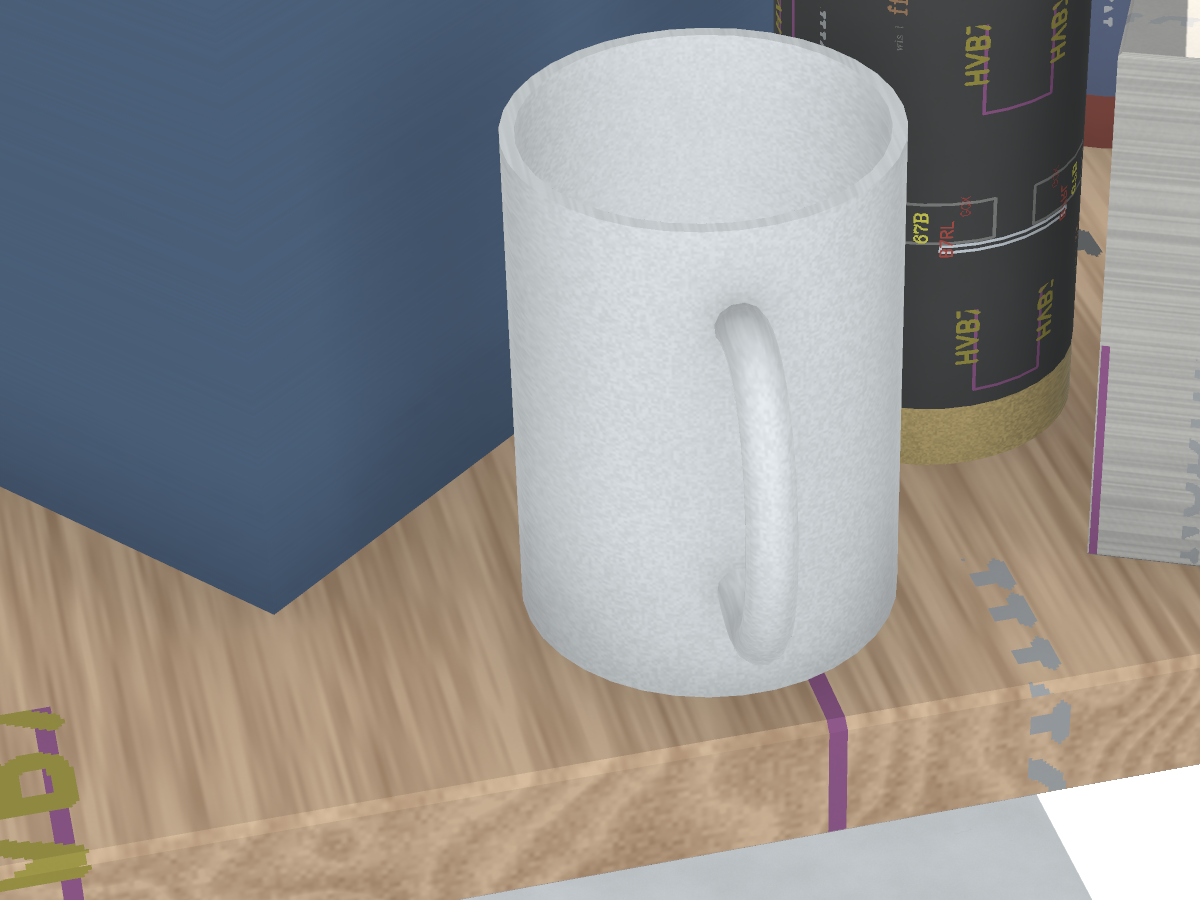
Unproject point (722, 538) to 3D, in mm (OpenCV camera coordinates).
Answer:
(24, 17, 702)

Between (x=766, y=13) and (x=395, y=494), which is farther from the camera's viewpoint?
(x=766, y=13)

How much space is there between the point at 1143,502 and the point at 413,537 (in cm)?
15.6

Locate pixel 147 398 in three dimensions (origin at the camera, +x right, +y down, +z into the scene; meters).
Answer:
(-0.094, -0.011, 0.742)

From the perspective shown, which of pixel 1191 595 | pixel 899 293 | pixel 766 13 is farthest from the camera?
pixel 766 13

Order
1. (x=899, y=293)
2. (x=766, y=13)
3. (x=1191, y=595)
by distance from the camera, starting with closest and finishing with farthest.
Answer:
(x=899, y=293), (x=1191, y=595), (x=766, y=13)

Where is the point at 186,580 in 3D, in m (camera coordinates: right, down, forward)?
(-0.088, 0.028, 0.762)

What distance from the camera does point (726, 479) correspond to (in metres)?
0.693

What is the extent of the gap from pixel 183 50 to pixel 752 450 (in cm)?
13.4

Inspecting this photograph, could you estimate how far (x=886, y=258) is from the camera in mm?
688

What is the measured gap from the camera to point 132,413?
29.44 inches

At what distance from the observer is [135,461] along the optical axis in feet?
2.478

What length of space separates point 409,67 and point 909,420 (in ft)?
0.461

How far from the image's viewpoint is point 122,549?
2.532 ft

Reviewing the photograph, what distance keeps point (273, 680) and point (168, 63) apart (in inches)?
5.18

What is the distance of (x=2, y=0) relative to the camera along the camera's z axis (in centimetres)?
70.7

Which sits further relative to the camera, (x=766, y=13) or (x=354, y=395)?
(x=766, y=13)

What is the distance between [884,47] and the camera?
73.2 centimetres

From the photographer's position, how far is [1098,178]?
2.913 ft

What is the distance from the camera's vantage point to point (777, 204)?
2.436 feet

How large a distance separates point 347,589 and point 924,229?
144mm

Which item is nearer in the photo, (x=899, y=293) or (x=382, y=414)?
(x=899, y=293)

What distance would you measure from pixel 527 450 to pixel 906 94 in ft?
0.356
